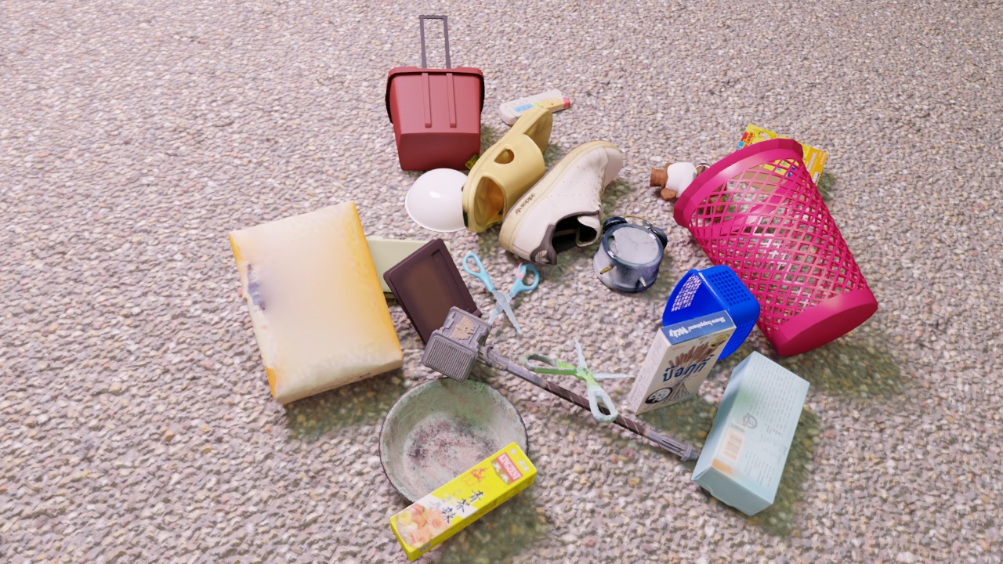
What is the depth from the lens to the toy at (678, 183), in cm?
104.4
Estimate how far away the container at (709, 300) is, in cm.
86.8
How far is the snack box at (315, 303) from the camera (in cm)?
80.3
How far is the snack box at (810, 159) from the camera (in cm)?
109.8
